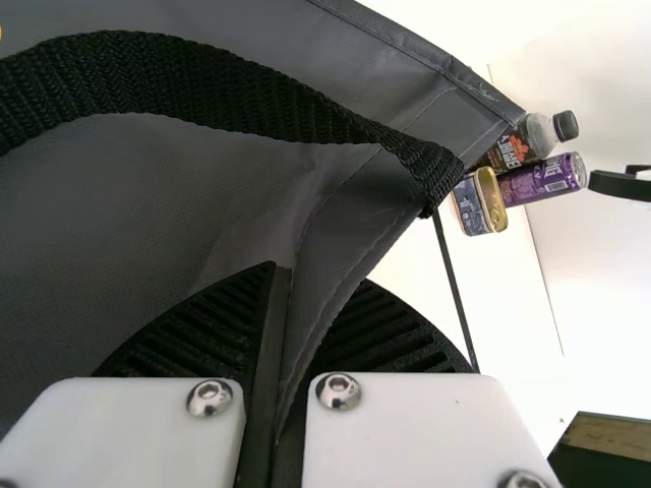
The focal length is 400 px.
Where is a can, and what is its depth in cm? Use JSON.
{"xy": [559, 175], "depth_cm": 51.9}
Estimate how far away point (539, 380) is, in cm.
66.3
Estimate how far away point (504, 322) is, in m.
0.61
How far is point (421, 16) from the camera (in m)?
0.52
